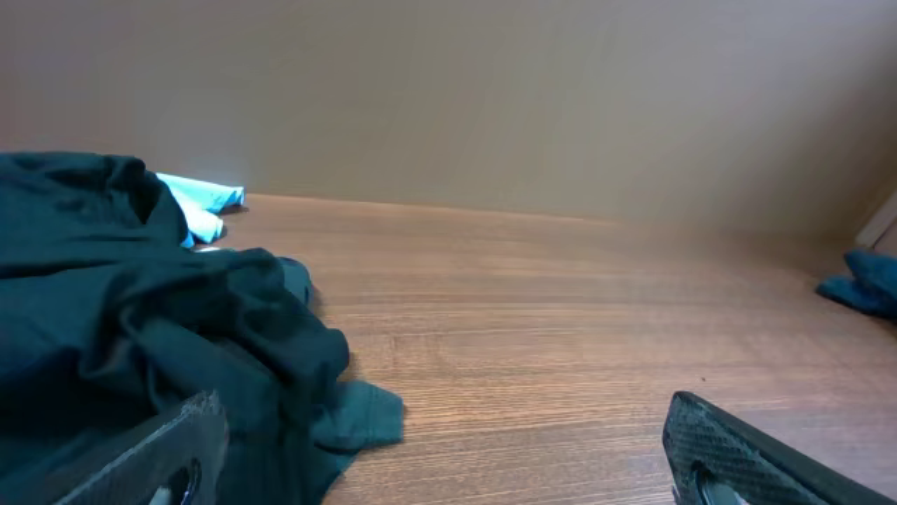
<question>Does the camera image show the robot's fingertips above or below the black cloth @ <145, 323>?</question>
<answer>below</answer>
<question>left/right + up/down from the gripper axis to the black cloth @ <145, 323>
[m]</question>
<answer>0.138m to the left / 0.046m down</answer>
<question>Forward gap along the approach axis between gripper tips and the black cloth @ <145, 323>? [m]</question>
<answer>0.099m</answer>
